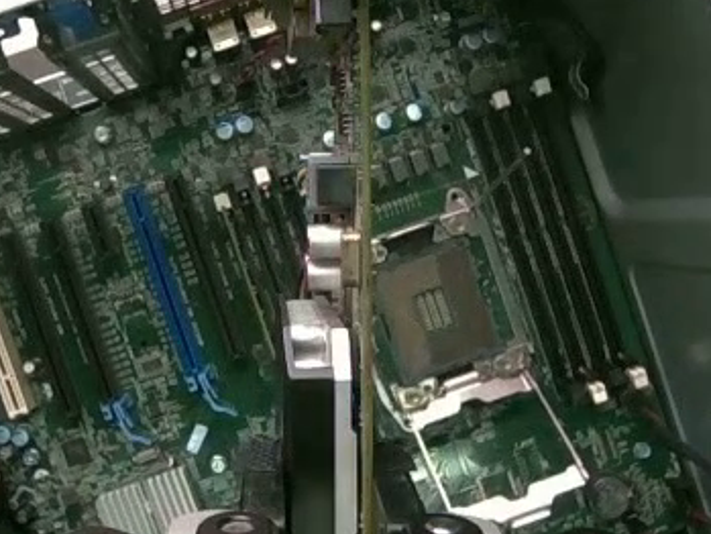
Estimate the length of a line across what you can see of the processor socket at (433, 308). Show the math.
Actual span ≈ 5.6 cm
Edge pixels: (415, 255), (454, 367)
Apparent span = √((454 − 415)² + (367 − 255)²) = 119 px
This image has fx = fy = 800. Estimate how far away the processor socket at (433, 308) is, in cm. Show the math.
Distance = focal length × actual span / apparent span = 800 × 5.6 / 119 = 37.6 cm
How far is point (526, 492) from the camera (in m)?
0.339
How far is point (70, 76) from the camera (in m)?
0.308
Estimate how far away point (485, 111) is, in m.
0.378
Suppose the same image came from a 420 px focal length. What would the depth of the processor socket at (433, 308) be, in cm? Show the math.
Distance = focal length × actual span / apparent span = 420 × 5.6 / 119 = 19.8 cm
